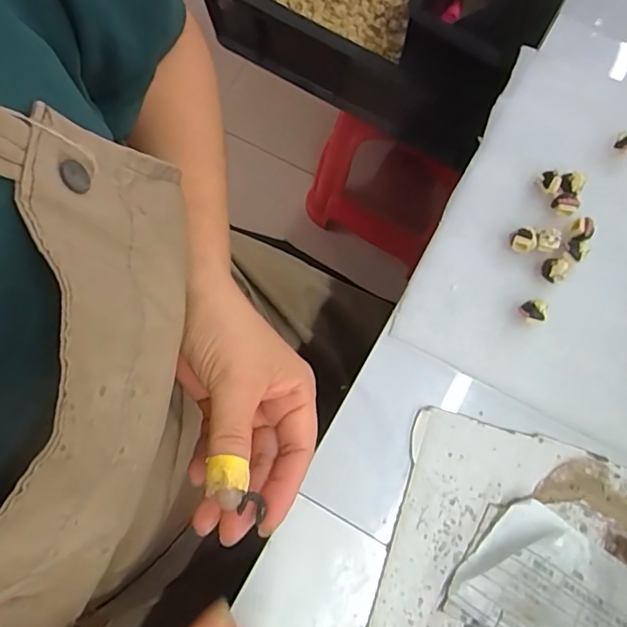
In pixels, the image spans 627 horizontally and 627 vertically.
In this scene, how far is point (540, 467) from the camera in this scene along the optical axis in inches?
12.21

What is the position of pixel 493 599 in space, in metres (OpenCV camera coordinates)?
(0.099, 0.157, 0.281)

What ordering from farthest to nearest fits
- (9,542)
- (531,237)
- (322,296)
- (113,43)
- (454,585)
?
(322,296)
(531,237)
(454,585)
(113,43)
(9,542)

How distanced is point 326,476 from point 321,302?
0.731ft

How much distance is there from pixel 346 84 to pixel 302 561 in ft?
1.91

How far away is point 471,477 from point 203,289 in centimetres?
19.2

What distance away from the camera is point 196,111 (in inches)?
13.01

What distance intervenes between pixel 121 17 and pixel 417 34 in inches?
14.08

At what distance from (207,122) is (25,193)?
0.585 ft

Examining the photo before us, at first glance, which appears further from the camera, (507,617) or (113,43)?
(507,617)

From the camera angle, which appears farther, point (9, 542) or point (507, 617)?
point (507, 617)

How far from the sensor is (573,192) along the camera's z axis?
342 mm

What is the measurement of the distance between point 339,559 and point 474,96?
18.84 inches

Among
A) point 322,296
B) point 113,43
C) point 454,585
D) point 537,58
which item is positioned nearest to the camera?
point 113,43

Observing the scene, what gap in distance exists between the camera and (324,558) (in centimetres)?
29.5

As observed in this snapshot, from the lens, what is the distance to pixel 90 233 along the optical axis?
0.20 meters

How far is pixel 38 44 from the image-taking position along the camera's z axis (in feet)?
0.64

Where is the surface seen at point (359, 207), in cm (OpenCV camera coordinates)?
(9.8, -22.3, 108.0)

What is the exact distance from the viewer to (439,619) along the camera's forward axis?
0.938 feet

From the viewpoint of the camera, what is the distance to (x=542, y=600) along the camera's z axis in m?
0.29

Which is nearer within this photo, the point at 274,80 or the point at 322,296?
the point at 322,296

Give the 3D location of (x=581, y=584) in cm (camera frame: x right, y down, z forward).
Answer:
(15.2, 15.4, 29.0)

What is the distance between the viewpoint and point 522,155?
35.9cm
